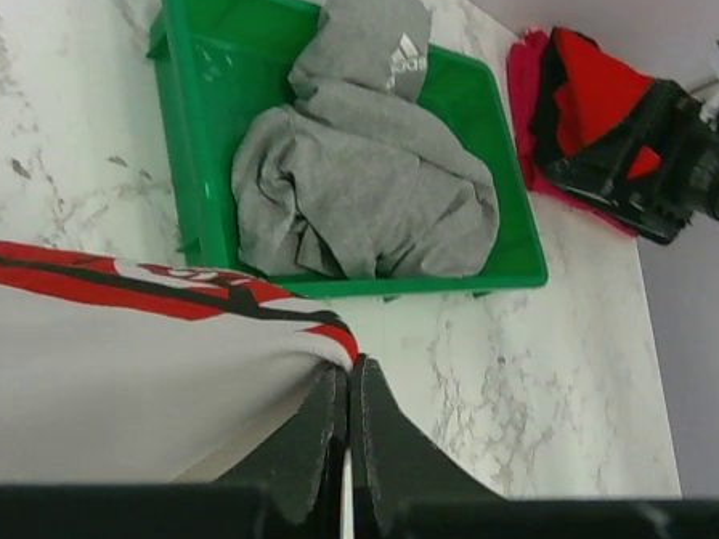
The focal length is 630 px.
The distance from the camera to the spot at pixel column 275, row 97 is 0.536m.
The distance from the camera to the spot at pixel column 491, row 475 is 0.574m.
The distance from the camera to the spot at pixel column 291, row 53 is 0.550m.
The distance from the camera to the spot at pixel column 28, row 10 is 0.416m.
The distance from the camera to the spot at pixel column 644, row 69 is 0.946m.
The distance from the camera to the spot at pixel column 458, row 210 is 0.525m.
